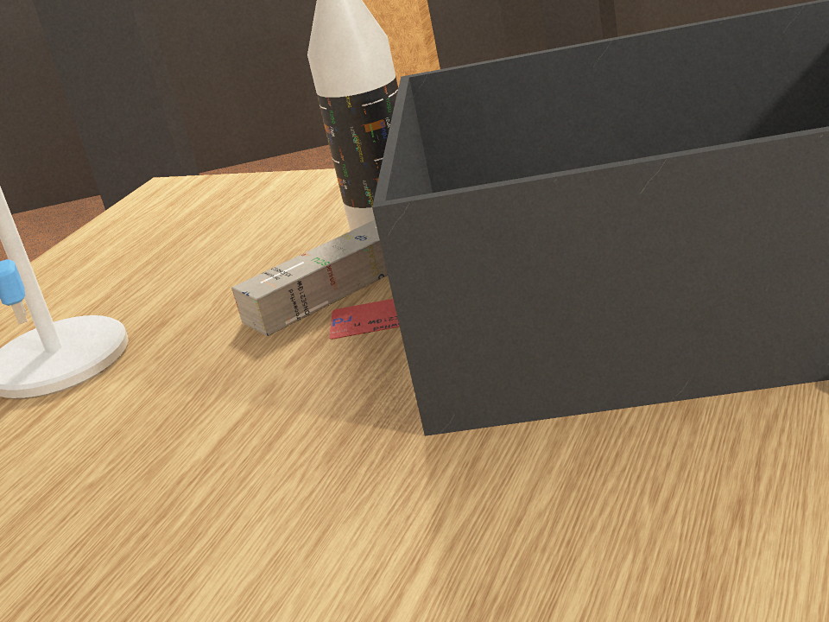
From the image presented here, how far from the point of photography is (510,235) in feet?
2.221

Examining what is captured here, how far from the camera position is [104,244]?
4.001ft

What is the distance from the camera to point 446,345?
715mm

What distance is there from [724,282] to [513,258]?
0.436ft

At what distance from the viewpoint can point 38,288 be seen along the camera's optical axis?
36.81 inches

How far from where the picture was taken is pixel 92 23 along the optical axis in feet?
9.822

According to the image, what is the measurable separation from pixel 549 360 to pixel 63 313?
0.555 metres

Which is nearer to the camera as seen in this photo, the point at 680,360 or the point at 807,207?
the point at 807,207

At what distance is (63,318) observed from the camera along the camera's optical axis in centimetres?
105.5

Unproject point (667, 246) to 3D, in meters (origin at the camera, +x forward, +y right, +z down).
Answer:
(0.675, 0.156, -0.040)

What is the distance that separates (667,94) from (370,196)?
0.288 m

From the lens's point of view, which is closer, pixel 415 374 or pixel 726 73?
pixel 415 374

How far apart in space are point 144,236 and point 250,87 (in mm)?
3174

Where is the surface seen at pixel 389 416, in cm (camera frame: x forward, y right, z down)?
(77.9, -1.8, 7.5)

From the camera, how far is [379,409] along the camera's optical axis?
790 millimetres

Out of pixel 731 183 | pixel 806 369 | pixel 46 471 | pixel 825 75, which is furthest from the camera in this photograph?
pixel 825 75

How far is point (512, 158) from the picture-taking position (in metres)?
0.960

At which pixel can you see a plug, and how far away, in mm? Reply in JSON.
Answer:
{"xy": [12, 289], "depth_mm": 769}
